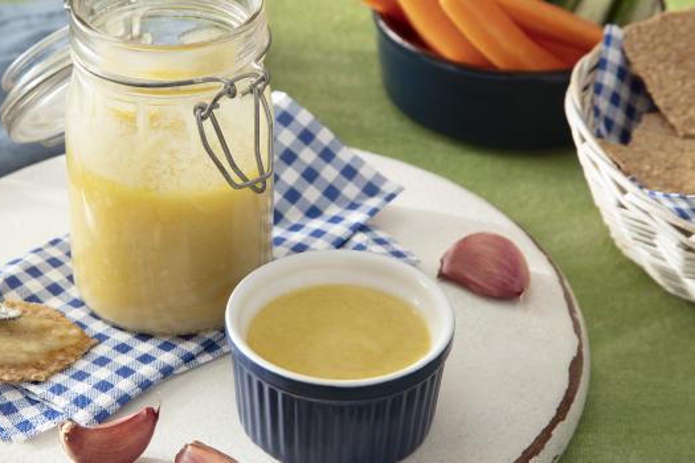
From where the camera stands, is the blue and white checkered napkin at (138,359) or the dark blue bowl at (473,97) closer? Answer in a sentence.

Pretty sure it's the blue and white checkered napkin.

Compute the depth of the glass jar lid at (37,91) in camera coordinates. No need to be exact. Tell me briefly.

About 783 millimeters.

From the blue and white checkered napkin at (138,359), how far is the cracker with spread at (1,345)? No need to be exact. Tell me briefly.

Approximately 57 millimeters.

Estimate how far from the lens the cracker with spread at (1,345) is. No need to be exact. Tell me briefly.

753 millimeters.

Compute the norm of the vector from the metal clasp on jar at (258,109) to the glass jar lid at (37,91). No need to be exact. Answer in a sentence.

They're about 119 millimeters apart.

